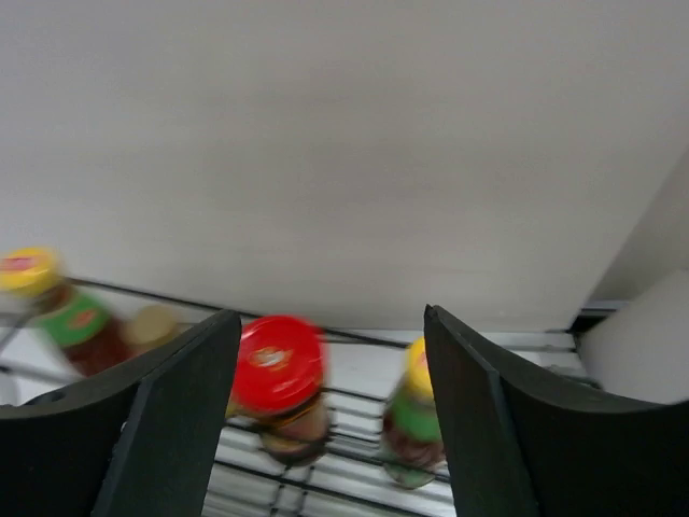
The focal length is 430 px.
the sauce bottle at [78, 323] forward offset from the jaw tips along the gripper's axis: 6.7cm
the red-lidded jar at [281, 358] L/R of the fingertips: left
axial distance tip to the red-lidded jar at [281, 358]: 4.2cm
